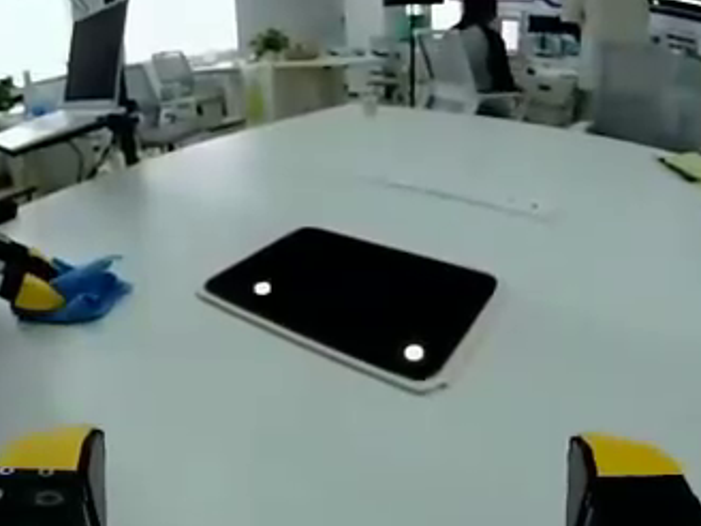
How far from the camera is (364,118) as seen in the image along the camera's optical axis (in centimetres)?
110.9

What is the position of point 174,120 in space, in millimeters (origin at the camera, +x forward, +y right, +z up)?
(3277, -1397, 1131)

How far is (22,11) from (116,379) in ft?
14.554

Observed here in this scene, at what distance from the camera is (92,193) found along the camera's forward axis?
666mm

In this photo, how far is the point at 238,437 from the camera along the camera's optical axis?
0.248 meters

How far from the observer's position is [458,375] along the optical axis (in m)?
0.293

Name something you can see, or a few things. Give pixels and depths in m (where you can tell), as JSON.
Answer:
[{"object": "cloth", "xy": [86, 287], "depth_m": 0.365}, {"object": "mirror", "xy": [349, 302]}]

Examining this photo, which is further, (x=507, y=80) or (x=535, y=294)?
(x=507, y=80)

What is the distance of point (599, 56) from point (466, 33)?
32.42 inches

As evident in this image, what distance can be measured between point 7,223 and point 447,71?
210.4 centimetres

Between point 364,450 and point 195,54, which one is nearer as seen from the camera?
point 364,450

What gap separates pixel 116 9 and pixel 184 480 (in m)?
0.921

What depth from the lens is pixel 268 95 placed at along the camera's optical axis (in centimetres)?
369.8

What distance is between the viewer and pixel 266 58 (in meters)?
3.927

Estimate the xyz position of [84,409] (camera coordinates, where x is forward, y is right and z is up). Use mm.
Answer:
(255, -177, -102)

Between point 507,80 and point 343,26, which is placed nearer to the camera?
point 507,80

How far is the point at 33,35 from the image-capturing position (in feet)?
9.774

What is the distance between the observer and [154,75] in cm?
329.9
